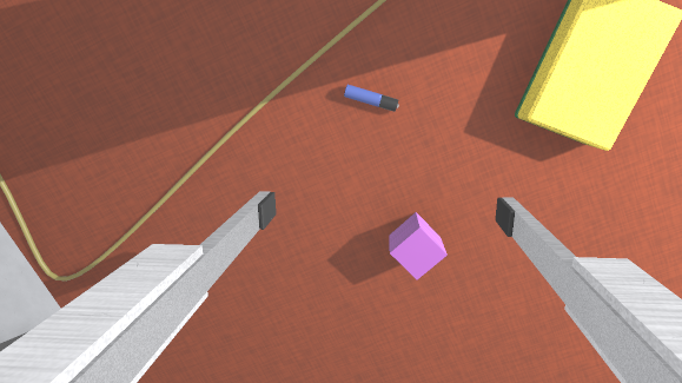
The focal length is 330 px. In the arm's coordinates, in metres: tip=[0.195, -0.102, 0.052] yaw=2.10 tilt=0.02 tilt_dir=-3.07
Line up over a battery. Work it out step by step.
Battery: at (371, 98)
Where the gripper would land: (383, 150)
Error right in the picture: about -0.010 m
Error up in the picture: about 0.046 m
Picture right, in the arm's axes = (cos(yaw), sin(yaw)) = (cos(2.10), sin(2.10)) = (-0.505, 0.863)
Picture up, in the arm's axes = (-sin(yaw), cos(yaw)) = (-0.863, -0.505)
Move = error right * picture right + error up * picture up = -0.010 * (-0.505, 0.863) + 0.046 * (-0.863, -0.505) = (-0.035, -0.032) m
Target = tip + move = (0.195, -0.102) + (-0.035, -0.032) = (0.160, -0.134) m
Length of the move = sqrt((-0.035)^2 + (-0.032)^2) = 0.047 m
Lined up already (within 0.02 m)? 0.047 >= 0.02, so no
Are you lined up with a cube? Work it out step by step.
Cube: at (416, 245)
Where the gripper would land: (383, 150)
Error right in the picture: about 0.028 m
Error up in the picture: about -0.072 m
Picture right, in the arm's axes = (cos(yaw), sin(yaw)) = (cos(2.10), sin(2.10)) = (-0.505, 0.863)
Picture up, in the arm's axes = (-sin(yaw), cos(yaw)) = (-0.863, -0.505)
Move = error right * picture right + error up * picture up = 0.028 * (-0.505, 0.863) + (-0.072) * (-0.863, -0.505) = (0.048, 0.061) m
Target = tip + move = (0.195, -0.102) + (0.048, 0.061) = (0.243, -0.041) m
Length of the move = sqrt(0.048^2 + 0.061^2) = 0.078 m
Lined up (within 0.02 m)? 0.078 >= 0.02, so no
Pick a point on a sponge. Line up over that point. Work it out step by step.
Sponge: at (597, 61)
Where the gripper would land: (383, 150)
Error right in the picture: about 0.153 m
Error up in the picture: about 0.074 m
Picture right, in the arm's axes = (cos(yaw), sin(yaw)) = (cos(2.10), sin(2.10)) = (-0.505, 0.863)
Picture up, in the arm's axes = (-sin(yaw), cos(yaw)) = (-0.863, -0.505)
Move = error right * picture right + error up * picture up = 0.153 * (-0.505, 0.863) + 0.074 * (-0.863, -0.505) = (-0.141, 0.095) m
Target = tip + move = (0.195, -0.102) + (-0.141, 0.095) = (0.054, -0.007) m
Length of the move = sqrt((-0.141)^2 + 0.095^2) = 0.170 m
Lined up already (within 0.02 m)? 0.170 >= 0.02, so no
